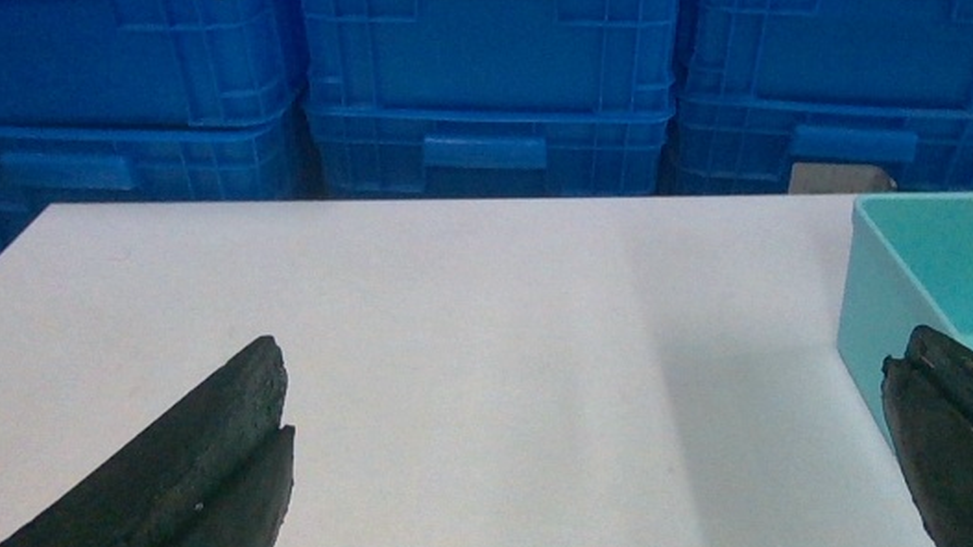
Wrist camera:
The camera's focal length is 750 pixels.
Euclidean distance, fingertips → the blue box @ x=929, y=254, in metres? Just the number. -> 0.403
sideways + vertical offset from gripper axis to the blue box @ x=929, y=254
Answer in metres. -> 0.226 to the right, 0.188 down
